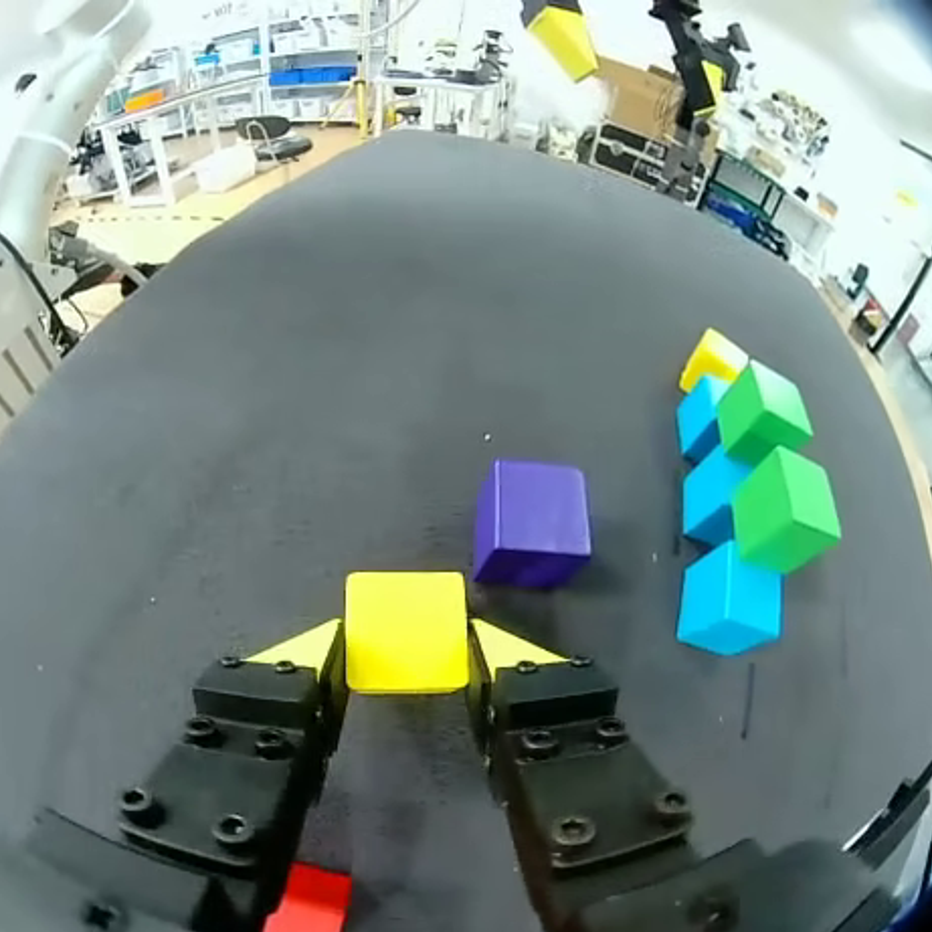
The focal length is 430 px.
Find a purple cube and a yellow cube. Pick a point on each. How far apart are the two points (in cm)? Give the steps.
Purple cube: at (532, 522), depth ≈ 11.6 cm
Yellow cube: at (407, 625), depth ≈ 9.9 cm
Gap in the image plane ≈ 4.1 cm
Depth gap = 11.6 - 9.9 = 1.7 cm
Total distance = √(gap in the image plane² + depth gap²) = √(4.1² + 1.7²) = 4.4 cm
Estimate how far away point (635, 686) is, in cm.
11.8
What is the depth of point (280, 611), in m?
0.125
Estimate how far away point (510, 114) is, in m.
2.602
